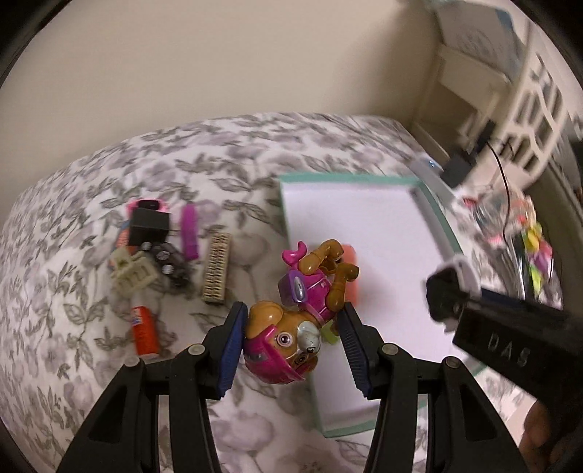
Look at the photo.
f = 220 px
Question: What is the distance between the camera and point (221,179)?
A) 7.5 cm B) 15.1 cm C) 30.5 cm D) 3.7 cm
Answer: C)

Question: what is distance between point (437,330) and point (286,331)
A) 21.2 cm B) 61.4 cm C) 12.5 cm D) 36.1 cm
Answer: A)

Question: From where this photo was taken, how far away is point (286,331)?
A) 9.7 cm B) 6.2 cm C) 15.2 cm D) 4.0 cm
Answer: A)

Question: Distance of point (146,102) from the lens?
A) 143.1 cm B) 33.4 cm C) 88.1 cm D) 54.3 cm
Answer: B)

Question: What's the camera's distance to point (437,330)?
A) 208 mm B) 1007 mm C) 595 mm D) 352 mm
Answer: A)

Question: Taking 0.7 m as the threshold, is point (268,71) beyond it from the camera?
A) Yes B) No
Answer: B)

